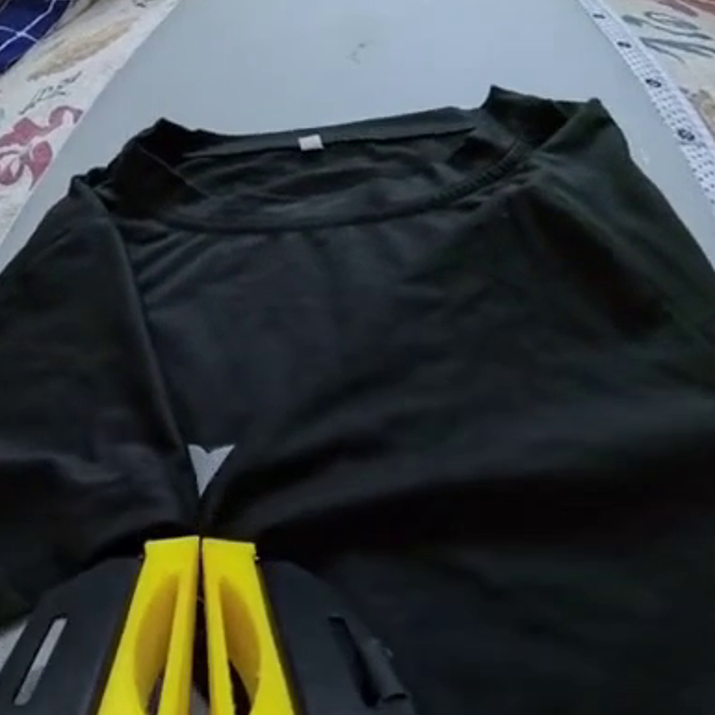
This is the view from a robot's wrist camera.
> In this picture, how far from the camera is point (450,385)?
194 millimeters.
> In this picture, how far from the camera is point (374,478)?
179 millimeters.
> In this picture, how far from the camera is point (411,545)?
166 millimeters.
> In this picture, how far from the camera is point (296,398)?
214 millimeters.
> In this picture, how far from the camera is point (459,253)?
225 millimeters.
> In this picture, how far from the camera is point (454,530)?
166 millimeters.
